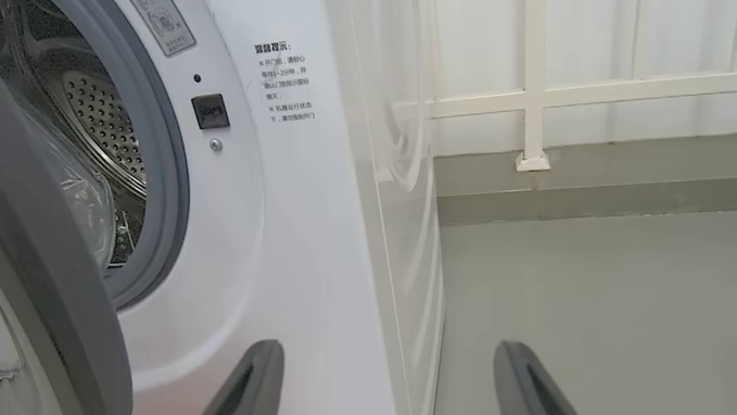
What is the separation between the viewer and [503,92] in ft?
4.15

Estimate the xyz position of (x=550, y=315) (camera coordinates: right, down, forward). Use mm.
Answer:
(312, 183, 890)

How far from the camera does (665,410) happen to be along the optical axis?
651 millimetres

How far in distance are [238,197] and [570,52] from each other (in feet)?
3.43

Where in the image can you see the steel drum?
(86, 117)

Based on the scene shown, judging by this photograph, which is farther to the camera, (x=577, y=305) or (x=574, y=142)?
(x=574, y=142)

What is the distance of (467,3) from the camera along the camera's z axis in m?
1.24

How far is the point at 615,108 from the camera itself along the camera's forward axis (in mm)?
1313

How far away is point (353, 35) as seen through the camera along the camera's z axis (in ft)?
1.21

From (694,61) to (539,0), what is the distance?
37.0 cm

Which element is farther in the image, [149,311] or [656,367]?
[656,367]

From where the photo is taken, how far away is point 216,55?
36.8 centimetres

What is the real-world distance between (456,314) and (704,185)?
612mm

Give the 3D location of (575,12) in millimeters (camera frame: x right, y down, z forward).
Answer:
(437, -404, 1210)

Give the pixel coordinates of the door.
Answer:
(3,238)

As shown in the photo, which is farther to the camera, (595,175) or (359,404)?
(595,175)

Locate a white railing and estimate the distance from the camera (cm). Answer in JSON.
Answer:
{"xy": [656, 80], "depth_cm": 118.8}

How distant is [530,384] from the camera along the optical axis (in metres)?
0.09

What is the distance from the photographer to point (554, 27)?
123.1cm

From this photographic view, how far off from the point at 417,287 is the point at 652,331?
18.30 inches
